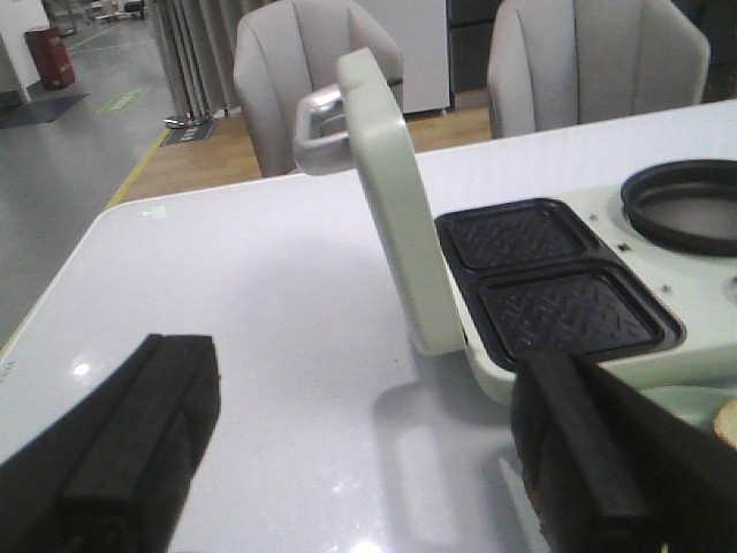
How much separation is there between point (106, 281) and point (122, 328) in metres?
0.112

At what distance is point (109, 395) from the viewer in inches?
3.45

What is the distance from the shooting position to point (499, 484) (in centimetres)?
37.9

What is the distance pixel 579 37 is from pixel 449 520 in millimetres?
1244

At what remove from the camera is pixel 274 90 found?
63.56 inches

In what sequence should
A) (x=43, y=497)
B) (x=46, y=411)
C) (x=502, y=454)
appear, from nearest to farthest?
1. (x=43, y=497)
2. (x=502, y=454)
3. (x=46, y=411)

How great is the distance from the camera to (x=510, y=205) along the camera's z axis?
22.81 inches

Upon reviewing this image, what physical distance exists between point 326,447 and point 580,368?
0.356 metres

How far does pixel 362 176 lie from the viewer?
30.1 centimetres

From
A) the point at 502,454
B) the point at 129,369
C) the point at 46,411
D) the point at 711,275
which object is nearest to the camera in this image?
the point at 129,369

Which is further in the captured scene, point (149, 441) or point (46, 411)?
point (46, 411)

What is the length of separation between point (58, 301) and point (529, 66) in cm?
108.5

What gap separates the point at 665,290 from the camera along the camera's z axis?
430mm

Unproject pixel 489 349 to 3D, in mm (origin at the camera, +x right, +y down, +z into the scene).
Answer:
(86, 70, 402)

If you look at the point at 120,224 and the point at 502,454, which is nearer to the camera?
the point at 502,454

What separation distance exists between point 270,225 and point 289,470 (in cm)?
39.8

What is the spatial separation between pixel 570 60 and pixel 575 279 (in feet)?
3.370

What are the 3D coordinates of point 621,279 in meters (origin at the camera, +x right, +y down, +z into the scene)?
(0.199, 0.022, 0.449)

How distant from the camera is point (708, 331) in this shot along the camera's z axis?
15.31 inches

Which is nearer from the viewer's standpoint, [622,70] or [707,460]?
[707,460]

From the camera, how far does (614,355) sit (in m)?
0.381

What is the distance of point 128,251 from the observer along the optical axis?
73.6 cm

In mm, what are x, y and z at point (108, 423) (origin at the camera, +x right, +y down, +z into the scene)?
(-37, 24, 81)
